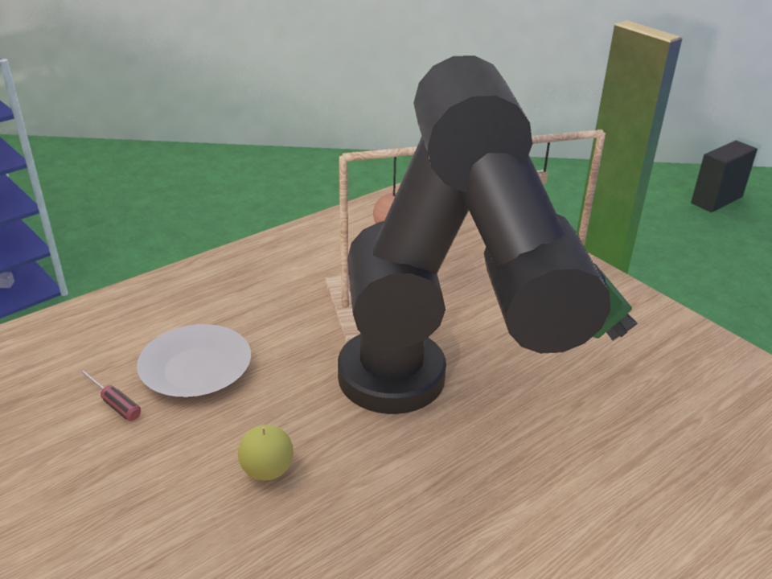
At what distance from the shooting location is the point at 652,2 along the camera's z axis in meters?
3.205

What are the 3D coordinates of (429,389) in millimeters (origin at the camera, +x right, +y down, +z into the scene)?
(54, 126, 1005)

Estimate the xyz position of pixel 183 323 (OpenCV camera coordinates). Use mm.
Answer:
(-293, 49, 1155)

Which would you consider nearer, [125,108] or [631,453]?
[631,453]

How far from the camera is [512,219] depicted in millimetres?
822

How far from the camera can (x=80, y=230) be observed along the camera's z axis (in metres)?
3.027

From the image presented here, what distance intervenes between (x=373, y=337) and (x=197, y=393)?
0.243m

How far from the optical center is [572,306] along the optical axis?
0.810 metres

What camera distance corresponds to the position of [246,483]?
2.999ft

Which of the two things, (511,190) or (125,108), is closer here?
(511,190)

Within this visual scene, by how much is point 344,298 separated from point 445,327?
0.500 feet

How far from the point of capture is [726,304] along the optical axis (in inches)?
106.82

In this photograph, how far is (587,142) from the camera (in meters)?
3.568

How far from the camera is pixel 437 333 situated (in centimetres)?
114.8

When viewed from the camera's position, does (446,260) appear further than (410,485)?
Yes

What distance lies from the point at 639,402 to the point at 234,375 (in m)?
0.529

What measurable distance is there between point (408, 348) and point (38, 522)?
1.510 feet
